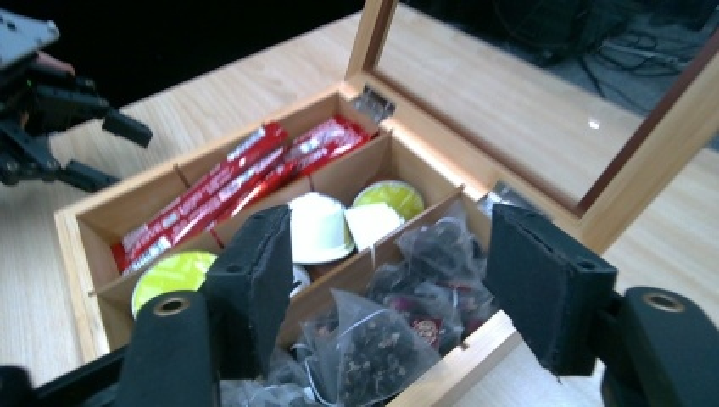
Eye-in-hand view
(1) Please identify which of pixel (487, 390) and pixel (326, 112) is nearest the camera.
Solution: Pixel (487, 390)
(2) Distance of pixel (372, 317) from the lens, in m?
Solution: Roughly 0.174 m
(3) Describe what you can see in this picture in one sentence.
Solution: An open wooden box with a clear-windowed lid sits on a light wood surface, its compartments holding red sachets, capsules with green or white tops, and mesh tea bags, with black gripper parts in the foreground and another dark mechanical gripper at the upper left.
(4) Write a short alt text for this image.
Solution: A robot gripper over an open wooden box of drink sachets, capsules and tea bags.
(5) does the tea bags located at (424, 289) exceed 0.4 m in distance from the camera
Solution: No
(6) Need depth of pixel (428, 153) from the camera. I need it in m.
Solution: Roughly 0.247 m
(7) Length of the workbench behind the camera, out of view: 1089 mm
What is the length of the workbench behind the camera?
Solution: 1089 mm
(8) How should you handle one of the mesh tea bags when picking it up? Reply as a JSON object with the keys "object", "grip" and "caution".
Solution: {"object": "mesh tea bag", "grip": "light pinch on the edge of the mesh", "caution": "avoid squeezing hard or snagging the mesh, which could tear and spill the contents"}
